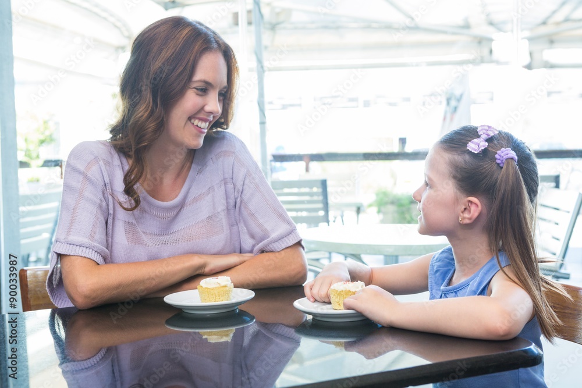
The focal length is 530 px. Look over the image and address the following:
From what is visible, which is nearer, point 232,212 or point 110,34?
point 232,212

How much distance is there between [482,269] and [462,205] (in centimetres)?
17

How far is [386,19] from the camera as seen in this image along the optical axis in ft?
15.2

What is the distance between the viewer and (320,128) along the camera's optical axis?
4.69 meters

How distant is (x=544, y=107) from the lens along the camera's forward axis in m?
4.59

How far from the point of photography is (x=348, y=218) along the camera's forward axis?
4863 mm

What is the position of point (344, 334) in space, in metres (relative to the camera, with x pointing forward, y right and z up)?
(1.03, 0.10, -0.27)

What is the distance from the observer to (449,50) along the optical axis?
461cm

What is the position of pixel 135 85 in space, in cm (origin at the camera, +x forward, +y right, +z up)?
(174, -51, 36)

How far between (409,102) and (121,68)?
3230 millimetres

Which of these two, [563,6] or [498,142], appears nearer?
[498,142]

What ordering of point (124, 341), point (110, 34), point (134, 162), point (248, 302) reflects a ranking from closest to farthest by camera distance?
point (124, 341)
point (248, 302)
point (134, 162)
point (110, 34)

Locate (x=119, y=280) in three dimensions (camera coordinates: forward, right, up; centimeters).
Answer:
(137, -44, -22)

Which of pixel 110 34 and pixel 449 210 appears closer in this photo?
pixel 449 210

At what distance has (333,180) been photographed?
4789 millimetres

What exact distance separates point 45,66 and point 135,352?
3114 mm

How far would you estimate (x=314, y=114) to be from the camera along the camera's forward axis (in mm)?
4656

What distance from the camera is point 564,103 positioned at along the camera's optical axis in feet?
15.1

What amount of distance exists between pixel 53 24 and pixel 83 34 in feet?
0.69

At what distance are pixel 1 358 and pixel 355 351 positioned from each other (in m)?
0.64

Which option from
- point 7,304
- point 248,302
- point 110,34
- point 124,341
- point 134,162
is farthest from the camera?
point 110,34

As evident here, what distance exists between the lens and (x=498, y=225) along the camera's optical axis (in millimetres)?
1297

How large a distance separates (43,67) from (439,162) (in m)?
3.01
